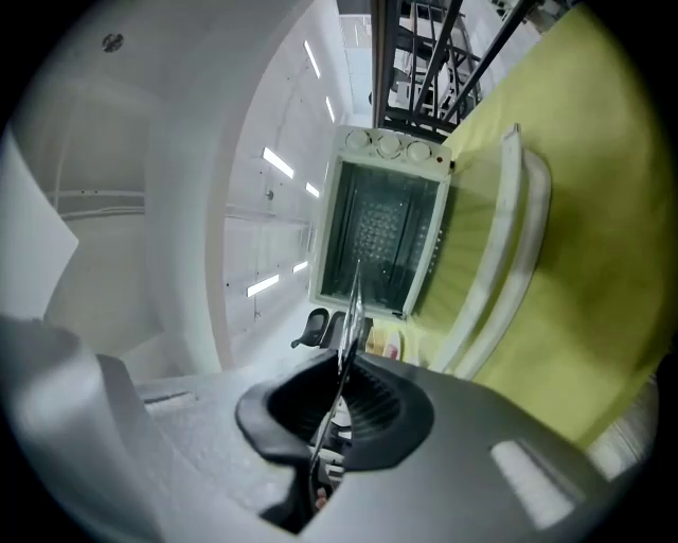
Give the depth of the spot at (414, 220) relative to the camera. Measure in mm. Format: JSON
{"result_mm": 359}

How far back from the lens is the spot at (467, 251), in mm? Format: JSON
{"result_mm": 215}

How far does the spot at (379, 295) lie from the point of view of this shot, in mm? Format: JSON
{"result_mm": 410}

Give the depth of the spot at (298, 130) relative to the camera. Measure in mm. Format: JSON
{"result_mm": 3290}

How much farther into the scene does the spot at (267, 334) lie than the spot at (449, 240), in mm? Format: JSON
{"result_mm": 3283}

